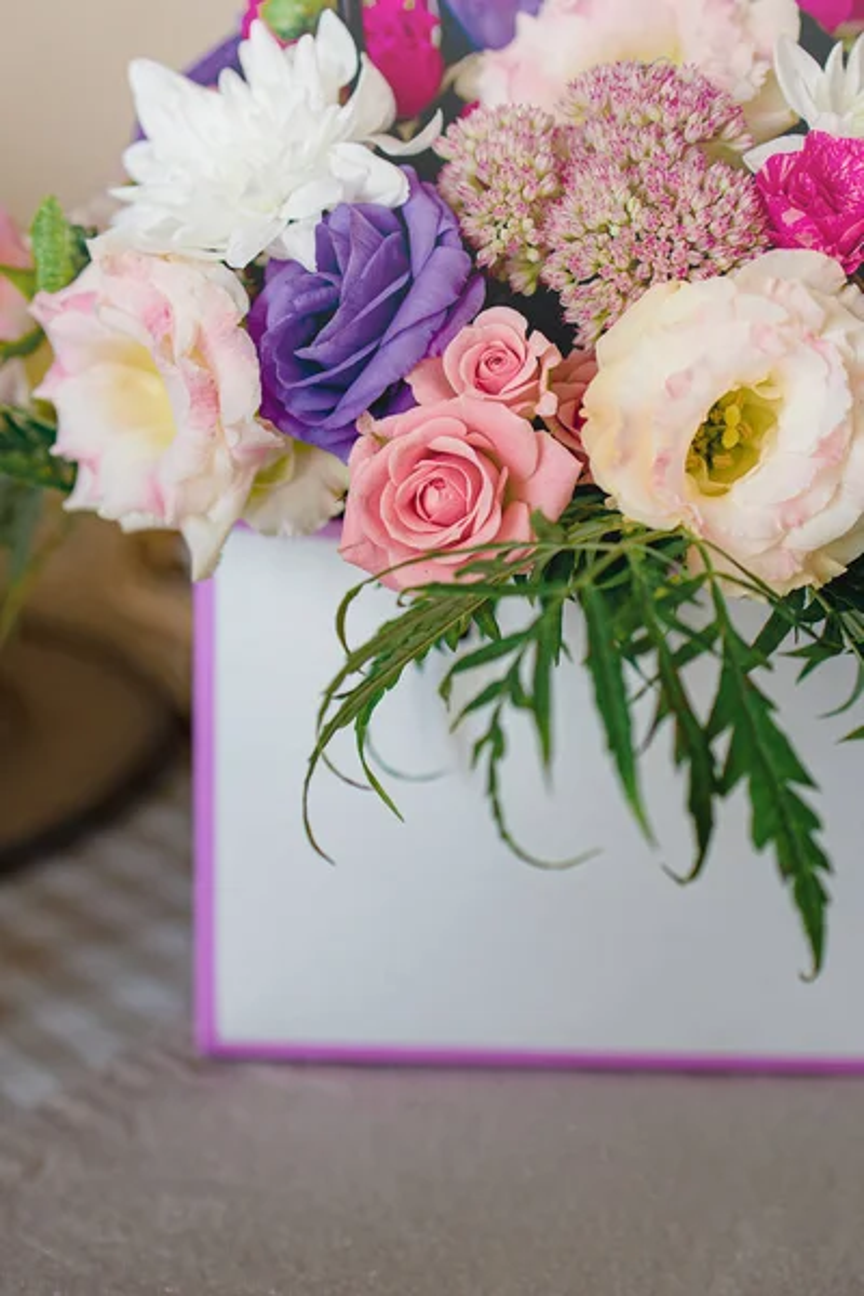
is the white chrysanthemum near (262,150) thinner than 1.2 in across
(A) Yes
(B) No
B
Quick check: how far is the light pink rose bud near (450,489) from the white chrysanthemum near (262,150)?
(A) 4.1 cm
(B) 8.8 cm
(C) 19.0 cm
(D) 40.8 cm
B
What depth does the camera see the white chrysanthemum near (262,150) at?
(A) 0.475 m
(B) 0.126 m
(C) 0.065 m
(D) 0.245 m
A
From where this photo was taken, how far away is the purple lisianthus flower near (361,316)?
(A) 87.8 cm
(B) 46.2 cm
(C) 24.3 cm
B
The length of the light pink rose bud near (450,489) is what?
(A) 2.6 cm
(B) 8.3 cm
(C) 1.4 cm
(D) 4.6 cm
D
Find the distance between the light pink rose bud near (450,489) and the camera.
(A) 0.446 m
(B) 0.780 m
A
